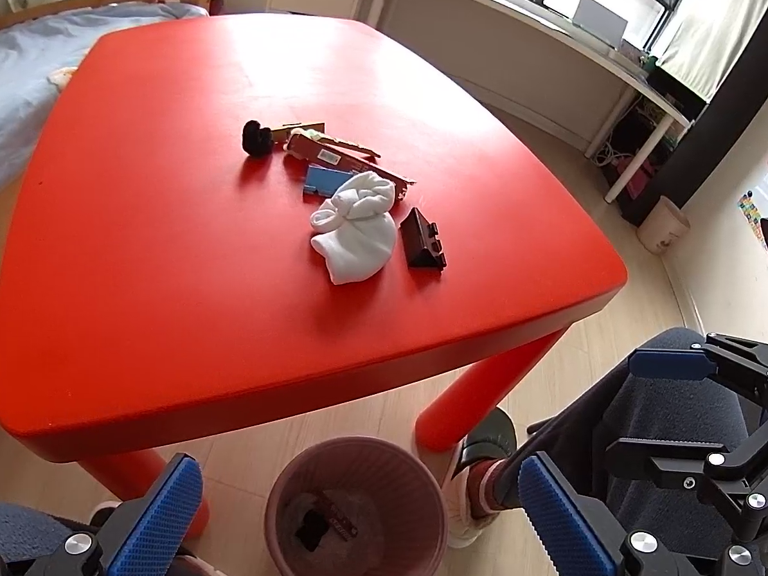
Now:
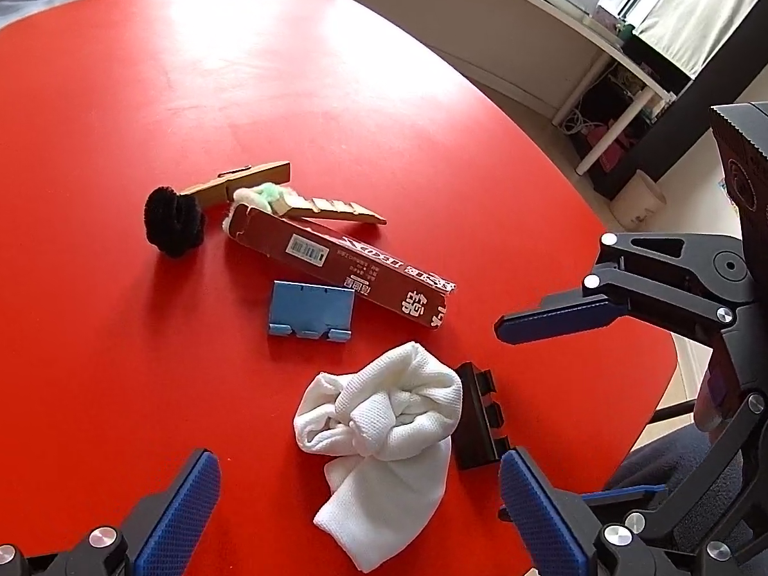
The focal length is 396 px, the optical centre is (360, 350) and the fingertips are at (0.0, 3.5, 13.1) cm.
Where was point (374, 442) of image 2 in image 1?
[346, 206]
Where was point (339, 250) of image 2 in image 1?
[346, 157]
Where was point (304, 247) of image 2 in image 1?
[327, 155]
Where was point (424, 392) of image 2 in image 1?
[374, 188]
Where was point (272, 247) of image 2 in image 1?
[309, 155]
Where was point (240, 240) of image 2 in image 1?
[292, 152]
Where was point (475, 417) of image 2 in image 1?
[419, 235]
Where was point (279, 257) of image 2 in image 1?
[313, 159]
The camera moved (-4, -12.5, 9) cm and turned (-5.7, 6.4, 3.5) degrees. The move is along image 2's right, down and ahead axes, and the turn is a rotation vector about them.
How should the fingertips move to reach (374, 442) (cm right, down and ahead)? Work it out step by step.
In image 1: (346, 206)
Lens distortion: small
With the camera's turn undone = (346, 206) rotated by (5.7, -6.4, -3.5) degrees = (289, 160)
Shift in y = 160 - 442 = -282 px
Pixels from centre = 160 - 350 = -190 px
Depth = (focal length * move down - pixels from centre * move ahead) / shift = (396 * (-12.5) - (-190) * 9) / (-282) = (-4950 - (-1710)) / (-282) = -3240 / (-282) = 11.5 cm
Right of the camera = (x - centre x) * depth / focal length = (374 - 360) * 11.5 / 396 = 0.4 cm
Down from the camera = (y - centre y) * depth / focal length = (442 - 350) * 11.5 / 396 = 2.7 cm
Offset = (right, down, depth) - fingertips = (0.4, 2.7, 11.5) - (0.0, 3.5, 13.1) = (0.4, -0.8, -1.6) cm
Between the fingers? maybe
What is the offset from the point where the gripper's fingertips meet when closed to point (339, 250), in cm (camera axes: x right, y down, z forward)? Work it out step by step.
In image 1: (346, 157)
Lens distortion: too large to triangulate
Estimated depth: about 15.8 cm
Right of the camera = (x - centre x) * depth / focal length = (339 - 360) * 15.8 / 396 = -0.8 cm
Down from the camera = (y - centre y) * depth / focal length = (250 - 350) * 15.8 / 396 = -4.0 cm
Offset = (right, down, depth) - fingertips = (-0.8, -4.0, 15.8) - (0.0, 3.5, 13.1) = (-0.8, -7.5, 2.7) cm
Between the fingers? no
